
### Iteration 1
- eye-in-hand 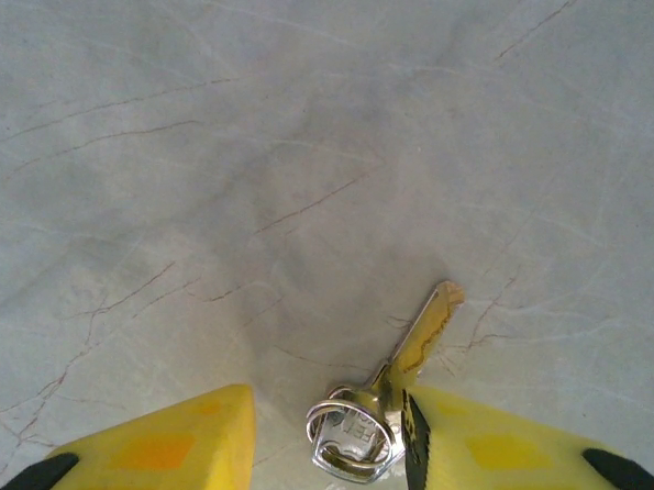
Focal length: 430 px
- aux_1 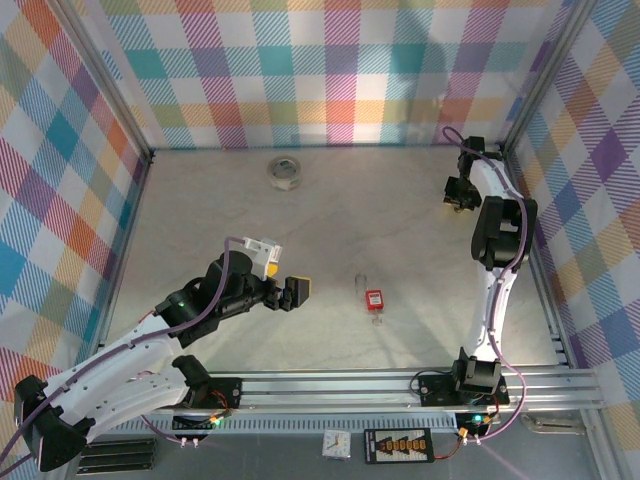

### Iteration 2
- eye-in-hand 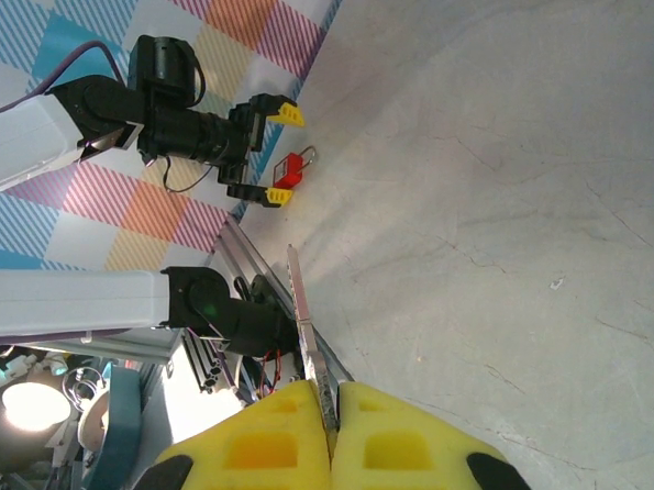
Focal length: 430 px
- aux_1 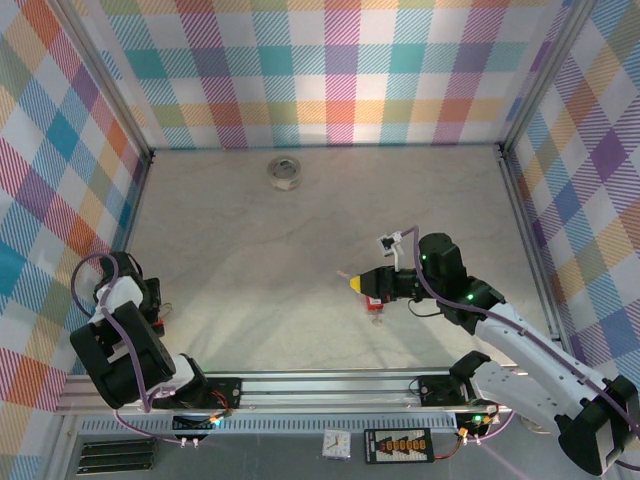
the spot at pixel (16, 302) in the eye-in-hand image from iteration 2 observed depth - 350 mm
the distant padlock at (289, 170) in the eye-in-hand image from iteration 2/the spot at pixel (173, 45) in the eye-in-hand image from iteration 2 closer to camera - the spot at pixel (173, 45) in the eye-in-hand image from iteration 2
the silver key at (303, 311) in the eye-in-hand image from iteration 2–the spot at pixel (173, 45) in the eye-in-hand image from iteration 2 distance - 471 mm
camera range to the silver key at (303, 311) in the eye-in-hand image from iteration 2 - 93 mm
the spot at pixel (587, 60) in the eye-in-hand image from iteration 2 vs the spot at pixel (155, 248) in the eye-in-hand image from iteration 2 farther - the spot at pixel (155, 248) in the eye-in-hand image from iteration 2
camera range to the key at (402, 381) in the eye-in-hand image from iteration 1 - 98 mm
